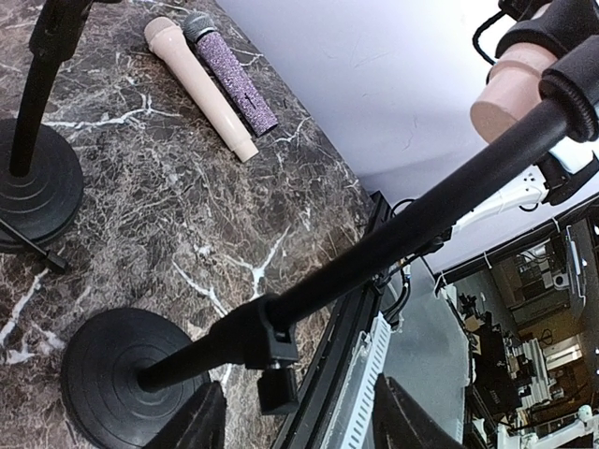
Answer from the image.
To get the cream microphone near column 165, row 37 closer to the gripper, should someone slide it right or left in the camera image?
Right

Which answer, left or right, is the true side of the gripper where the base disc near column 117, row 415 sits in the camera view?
Left

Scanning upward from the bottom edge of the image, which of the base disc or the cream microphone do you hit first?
The base disc

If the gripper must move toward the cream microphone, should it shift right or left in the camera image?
Left

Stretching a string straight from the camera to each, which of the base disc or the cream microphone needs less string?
The base disc

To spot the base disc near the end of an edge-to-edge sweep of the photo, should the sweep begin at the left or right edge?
Right

